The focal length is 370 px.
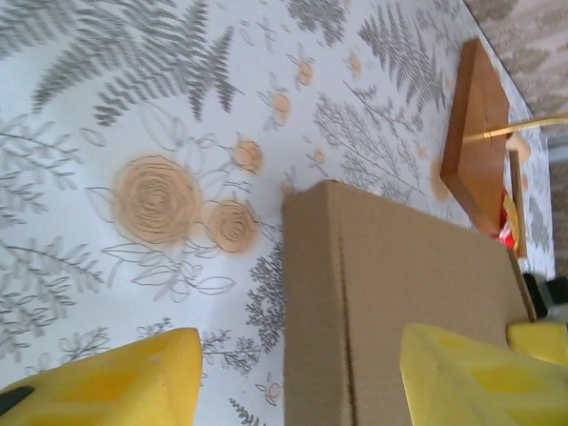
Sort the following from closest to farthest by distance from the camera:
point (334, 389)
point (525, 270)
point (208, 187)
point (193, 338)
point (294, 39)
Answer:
point (193, 338), point (334, 389), point (208, 187), point (294, 39), point (525, 270)

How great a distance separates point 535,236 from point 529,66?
0.278 meters

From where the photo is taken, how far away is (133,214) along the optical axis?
157 millimetres

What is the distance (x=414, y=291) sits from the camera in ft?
0.651

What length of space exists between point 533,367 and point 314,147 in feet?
0.622

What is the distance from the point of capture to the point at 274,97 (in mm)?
220

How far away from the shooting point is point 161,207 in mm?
166

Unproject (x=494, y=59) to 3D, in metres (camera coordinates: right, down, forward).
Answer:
(0.316, -0.231, 0.541)

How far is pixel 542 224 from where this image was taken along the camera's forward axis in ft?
2.104

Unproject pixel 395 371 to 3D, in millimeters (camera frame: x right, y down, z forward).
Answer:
(52, 74, 171)

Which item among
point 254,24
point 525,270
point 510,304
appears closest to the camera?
point 254,24

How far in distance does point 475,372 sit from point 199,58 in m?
0.178

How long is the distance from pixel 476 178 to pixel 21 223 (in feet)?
1.296

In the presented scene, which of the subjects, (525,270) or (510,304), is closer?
(510,304)

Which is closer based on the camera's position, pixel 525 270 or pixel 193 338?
pixel 193 338

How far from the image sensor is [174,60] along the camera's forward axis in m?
0.177

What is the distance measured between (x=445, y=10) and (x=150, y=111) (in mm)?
405

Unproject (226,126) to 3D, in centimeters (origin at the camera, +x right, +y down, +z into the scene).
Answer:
(-3.0, -4.5, 19.4)

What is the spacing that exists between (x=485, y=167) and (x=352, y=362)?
34.3 centimetres

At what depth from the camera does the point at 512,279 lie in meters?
0.283

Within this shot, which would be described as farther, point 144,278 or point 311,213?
point 311,213

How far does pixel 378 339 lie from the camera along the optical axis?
0.170 m

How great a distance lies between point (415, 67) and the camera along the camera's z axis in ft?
1.156
